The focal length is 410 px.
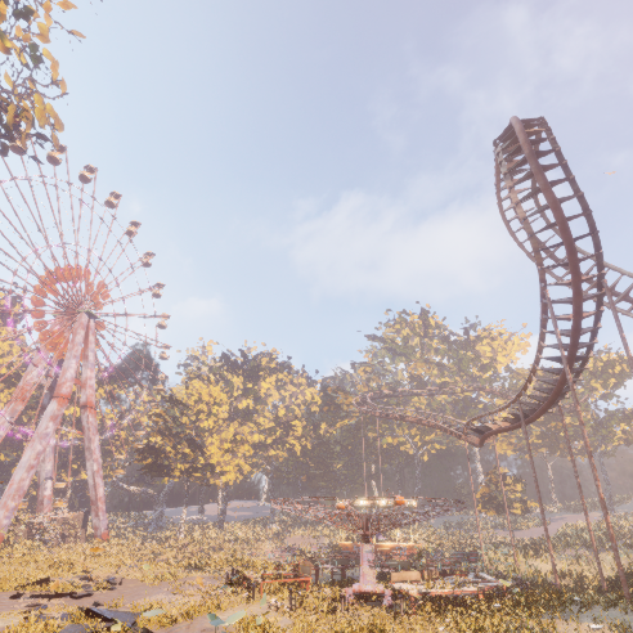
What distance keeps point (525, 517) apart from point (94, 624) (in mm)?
64612

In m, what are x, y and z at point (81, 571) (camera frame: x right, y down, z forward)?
(-15.48, 16.88, 24.97)

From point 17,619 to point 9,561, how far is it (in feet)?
54.7

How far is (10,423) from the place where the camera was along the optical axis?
128 feet

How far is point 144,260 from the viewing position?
68043 mm

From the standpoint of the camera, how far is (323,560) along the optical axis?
53.5ft

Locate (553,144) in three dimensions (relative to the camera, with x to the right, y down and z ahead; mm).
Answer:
(10364, -7431, 19479)

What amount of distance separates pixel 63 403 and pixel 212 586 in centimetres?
3303

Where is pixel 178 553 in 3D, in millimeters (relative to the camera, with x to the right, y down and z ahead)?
(-14189, 24366, 39514)

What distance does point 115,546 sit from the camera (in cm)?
4182

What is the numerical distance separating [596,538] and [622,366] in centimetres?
2858

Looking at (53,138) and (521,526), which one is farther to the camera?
(521,526)

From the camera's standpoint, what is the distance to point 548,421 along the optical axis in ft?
192

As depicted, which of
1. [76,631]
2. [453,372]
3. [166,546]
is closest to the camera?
[76,631]

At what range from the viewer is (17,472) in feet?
120

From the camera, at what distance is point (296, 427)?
65.5m

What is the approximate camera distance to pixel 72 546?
130ft

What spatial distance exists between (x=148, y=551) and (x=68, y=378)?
2080 cm

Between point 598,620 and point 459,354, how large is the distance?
6352 cm

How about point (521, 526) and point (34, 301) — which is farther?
point (521, 526)

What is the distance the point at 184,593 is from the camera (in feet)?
54.8

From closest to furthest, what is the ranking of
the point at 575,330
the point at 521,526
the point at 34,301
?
1. the point at 575,330
2. the point at 34,301
3. the point at 521,526

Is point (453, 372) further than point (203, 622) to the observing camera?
Yes
